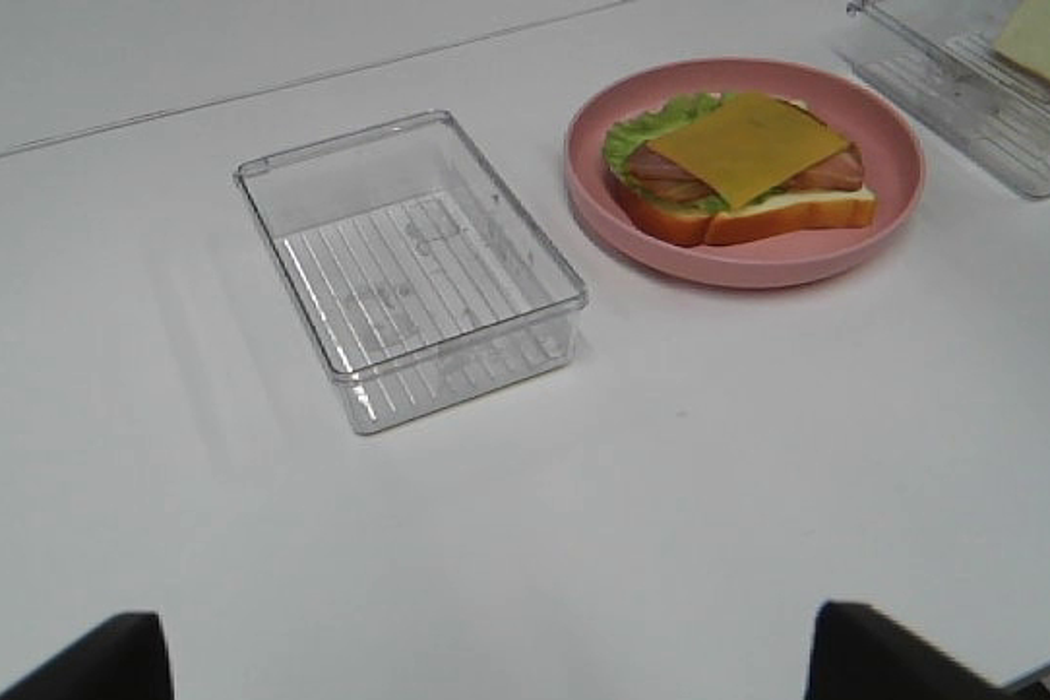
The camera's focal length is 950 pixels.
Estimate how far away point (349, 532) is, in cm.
43.9
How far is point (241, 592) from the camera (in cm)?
41.9
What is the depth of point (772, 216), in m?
0.548
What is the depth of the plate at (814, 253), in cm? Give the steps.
Physical span: about 20.4 cm
Edges: (566, 173), (923, 173)
Apparent span = 923 - 566 = 357 px
Distance from the camera = focal length * physical span / apparent span = 950 * 20.4 / 357 = 54.3 cm
